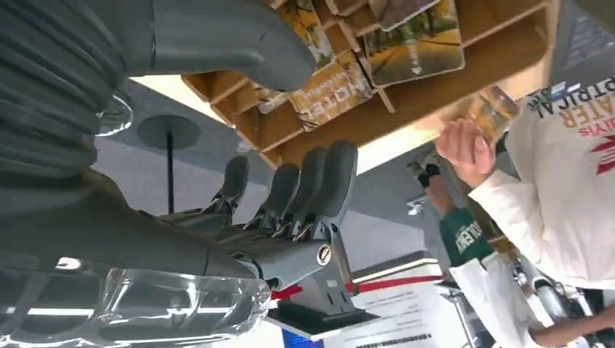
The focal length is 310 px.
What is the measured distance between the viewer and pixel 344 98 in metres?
0.210

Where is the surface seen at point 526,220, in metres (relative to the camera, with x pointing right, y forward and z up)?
(0.500, 0.711, -0.100)

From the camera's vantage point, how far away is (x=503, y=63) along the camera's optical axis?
19.4cm

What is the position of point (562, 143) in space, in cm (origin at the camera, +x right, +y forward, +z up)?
(58.3, 71.2, 7.4)

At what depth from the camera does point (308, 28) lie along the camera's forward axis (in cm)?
18.3

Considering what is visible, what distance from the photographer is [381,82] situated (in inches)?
7.59

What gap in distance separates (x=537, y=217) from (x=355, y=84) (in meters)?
0.721

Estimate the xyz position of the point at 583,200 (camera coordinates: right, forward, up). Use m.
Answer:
(0.587, 0.662, -0.052)

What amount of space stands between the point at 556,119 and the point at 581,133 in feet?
0.199

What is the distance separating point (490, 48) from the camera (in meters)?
0.201

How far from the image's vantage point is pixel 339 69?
20.8 cm

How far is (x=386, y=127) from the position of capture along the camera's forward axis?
0.729 ft

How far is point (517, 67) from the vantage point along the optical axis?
19.0 cm

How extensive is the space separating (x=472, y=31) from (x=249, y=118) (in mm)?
162

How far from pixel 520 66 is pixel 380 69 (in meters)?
0.085

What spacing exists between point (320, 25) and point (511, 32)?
0.123m

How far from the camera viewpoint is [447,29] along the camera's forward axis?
7.23 inches
